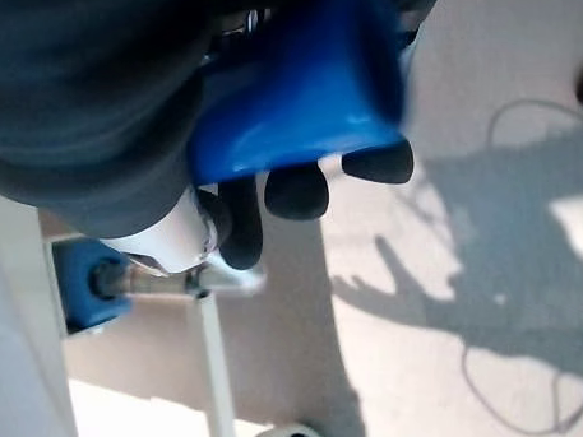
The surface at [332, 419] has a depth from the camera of 73.8 centimeters.
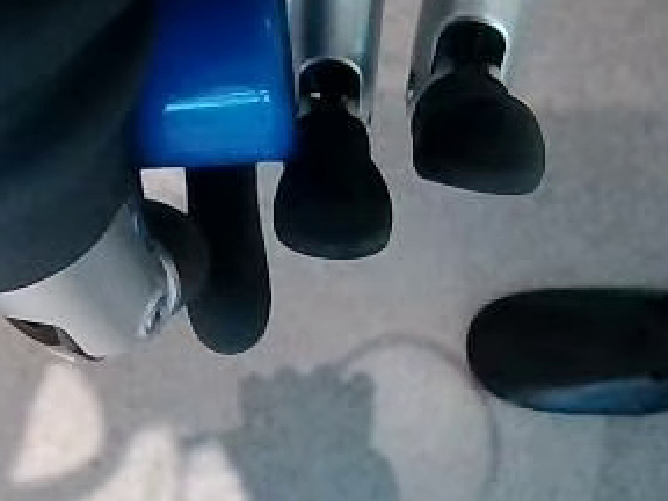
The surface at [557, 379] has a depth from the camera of 46.7 centimeters.
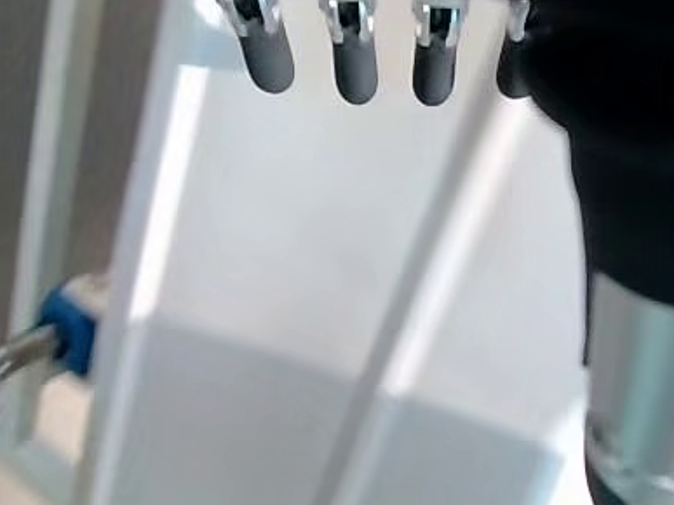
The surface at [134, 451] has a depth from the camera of 31.6 centimeters.
